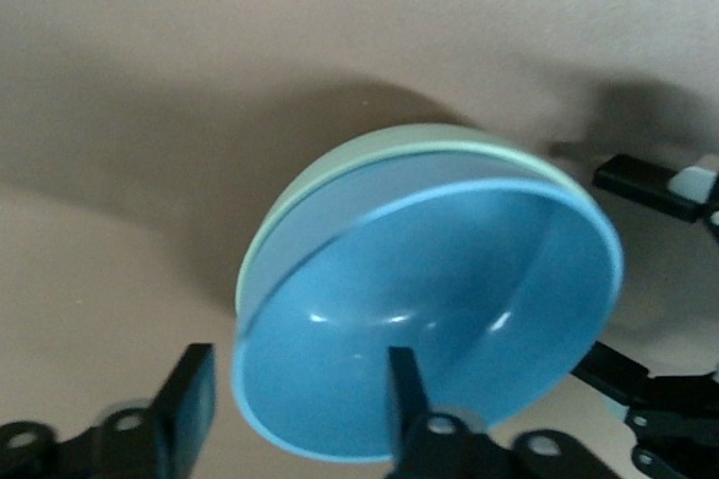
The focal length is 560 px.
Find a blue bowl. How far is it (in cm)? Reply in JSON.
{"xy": [439, 314], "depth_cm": 25.2}
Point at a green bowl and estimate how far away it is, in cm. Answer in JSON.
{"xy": [363, 148], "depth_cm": 18.1}
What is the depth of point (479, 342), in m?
0.24
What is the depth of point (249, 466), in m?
0.33
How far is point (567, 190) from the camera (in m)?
0.16
